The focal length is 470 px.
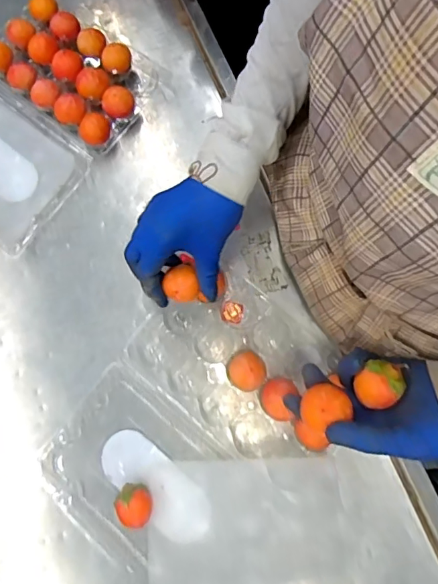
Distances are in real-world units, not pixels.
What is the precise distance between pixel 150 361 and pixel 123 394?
4.6 cm

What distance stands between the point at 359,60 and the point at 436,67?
0.151 ft

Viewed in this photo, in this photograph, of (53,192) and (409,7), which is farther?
(53,192)

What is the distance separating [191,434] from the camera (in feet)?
1.743

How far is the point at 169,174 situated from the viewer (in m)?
0.570

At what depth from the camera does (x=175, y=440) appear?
0.540 meters

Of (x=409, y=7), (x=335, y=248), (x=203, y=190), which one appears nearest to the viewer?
(x=409, y=7)

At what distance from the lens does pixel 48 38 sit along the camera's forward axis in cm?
53.7

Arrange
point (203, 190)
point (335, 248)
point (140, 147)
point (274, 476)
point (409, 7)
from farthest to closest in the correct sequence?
point (140, 147) > point (274, 476) > point (203, 190) > point (335, 248) > point (409, 7)

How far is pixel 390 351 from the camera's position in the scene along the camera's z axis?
43.7 centimetres

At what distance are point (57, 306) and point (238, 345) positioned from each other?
0.220 m

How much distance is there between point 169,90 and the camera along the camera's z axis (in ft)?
1.894

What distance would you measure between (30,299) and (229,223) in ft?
0.922

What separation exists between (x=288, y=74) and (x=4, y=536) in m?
0.547

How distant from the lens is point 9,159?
0.553 m

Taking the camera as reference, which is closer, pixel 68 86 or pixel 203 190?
pixel 203 190

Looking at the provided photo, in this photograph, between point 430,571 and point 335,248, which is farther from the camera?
point 430,571

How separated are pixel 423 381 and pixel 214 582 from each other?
0.934 ft

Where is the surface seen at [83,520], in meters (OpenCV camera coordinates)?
(-0.141, 0.229, 0.520)

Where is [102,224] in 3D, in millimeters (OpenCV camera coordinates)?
(-141, -83, 551)

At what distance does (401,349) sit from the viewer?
0.427 meters

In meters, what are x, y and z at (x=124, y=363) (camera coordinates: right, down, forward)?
(-0.106, 0.076, 0.533)

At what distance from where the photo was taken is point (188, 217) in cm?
41.7
